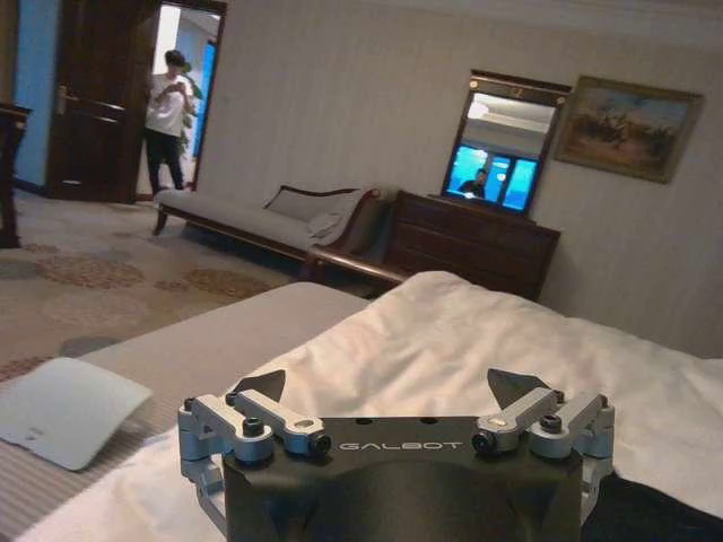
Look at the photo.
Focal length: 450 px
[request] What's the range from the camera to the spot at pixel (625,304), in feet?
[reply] 11.0 ft from the camera.
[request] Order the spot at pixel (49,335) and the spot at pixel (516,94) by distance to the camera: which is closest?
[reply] The spot at pixel (49,335) is the nearer one.
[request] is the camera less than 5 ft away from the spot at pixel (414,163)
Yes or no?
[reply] no
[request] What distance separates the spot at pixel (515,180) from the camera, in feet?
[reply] Approximately 11.3 ft.
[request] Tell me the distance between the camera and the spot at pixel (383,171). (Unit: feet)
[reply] It's 12.4 ft away.
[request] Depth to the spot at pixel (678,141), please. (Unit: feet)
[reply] Around 10.2 ft.
